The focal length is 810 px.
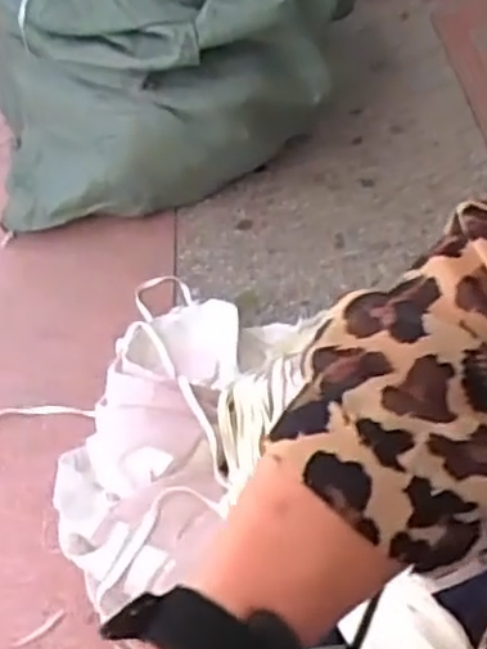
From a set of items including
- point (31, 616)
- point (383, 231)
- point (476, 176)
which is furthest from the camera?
point (476, 176)

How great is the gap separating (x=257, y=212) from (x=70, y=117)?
331 millimetres

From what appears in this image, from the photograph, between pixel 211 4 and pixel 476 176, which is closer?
pixel 211 4

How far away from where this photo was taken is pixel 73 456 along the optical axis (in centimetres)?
95.1

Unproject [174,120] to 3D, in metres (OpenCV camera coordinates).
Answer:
(-0.096, -0.283, 1.110)

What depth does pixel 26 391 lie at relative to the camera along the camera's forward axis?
1073 mm

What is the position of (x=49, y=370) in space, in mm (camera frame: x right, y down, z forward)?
(-257, 61, 1092)

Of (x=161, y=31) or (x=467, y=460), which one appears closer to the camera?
(x=467, y=460)

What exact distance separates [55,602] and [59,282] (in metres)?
0.471

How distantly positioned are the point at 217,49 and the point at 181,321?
0.368 m

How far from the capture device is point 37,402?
1064mm

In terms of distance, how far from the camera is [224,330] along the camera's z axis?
1043 mm

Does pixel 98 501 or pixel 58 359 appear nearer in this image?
pixel 98 501

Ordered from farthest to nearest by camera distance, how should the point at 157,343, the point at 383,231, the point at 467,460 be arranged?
1. the point at 383,231
2. the point at 157,343
3. the point at 467,460

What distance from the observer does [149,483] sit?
837 millimetres

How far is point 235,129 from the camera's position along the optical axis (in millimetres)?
1132

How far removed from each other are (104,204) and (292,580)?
1026 mm

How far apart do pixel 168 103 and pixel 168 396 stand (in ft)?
1.461

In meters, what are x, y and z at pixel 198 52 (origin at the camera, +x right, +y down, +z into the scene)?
(-0.058, -0.349, 1.021)

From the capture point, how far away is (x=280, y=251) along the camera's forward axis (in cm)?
124.2

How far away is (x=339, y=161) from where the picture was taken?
4.535 ft

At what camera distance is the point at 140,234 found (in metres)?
1.267

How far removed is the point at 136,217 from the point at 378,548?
1.057 meters
